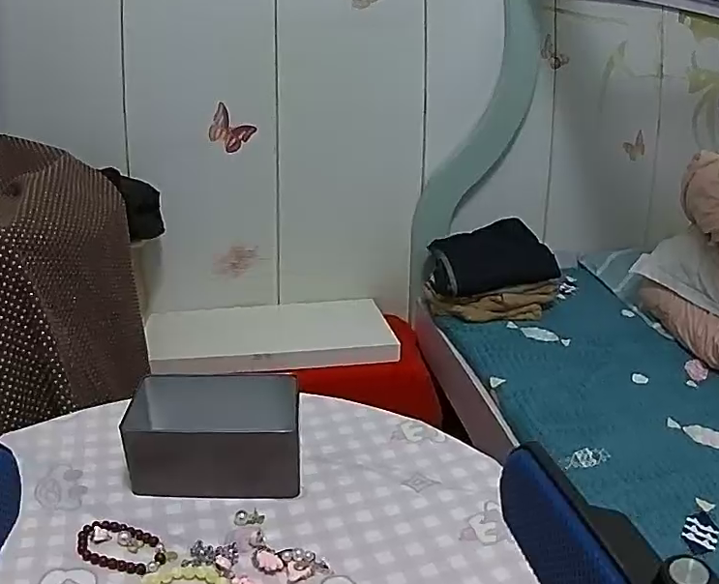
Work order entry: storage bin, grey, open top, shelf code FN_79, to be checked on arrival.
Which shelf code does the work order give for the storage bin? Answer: FN_79
Does the spot at (x=714, y=10) appear closer to the camera than the spot at (x=494, y=392) in this picture? Return a boolean. Answer: False
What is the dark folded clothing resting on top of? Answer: Tan folded clothing on the bed
Let me know the depth of the spot at (x=523, y=102). Give it in feet. Answer: 5.2
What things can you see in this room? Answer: There is a round table with a checked cloth, an open grey box, some beaded jewellery, blue chairs, a white box on something red, and a bed with folded clothes on it.
Looking at this photo, is the red stool near (x=374, y=387) farther from the camera than the spot at (x=73, y=563)? Return a boolean. Answer: True
What's the z-distance of the spot at (x=367, y=184) from the camera, in feet? Answer: 5.3
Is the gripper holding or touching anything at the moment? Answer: No gripper can be seen in the photo, so nothing is shown being held or touched by it.
